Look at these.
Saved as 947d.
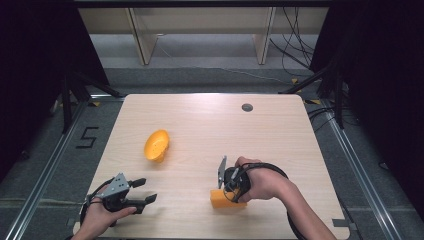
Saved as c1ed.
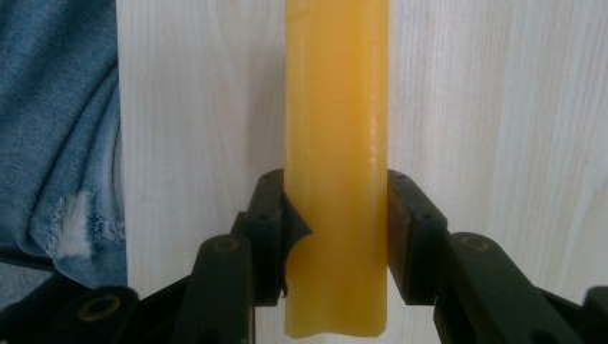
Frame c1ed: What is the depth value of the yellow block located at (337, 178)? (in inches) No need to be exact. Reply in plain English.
3 inches from the camera.
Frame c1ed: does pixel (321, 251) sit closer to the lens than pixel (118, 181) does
yes
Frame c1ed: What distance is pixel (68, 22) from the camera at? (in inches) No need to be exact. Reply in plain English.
Pixel (68, 22) sits about 6 inches away.
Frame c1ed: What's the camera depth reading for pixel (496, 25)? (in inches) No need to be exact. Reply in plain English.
It's about 6 inches away.
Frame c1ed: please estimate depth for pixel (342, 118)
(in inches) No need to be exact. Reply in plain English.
It's about 3 inches away.
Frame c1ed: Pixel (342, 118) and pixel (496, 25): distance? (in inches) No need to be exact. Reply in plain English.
About 5 inches, straight-line.
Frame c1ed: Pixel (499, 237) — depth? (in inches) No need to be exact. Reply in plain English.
7 inches.
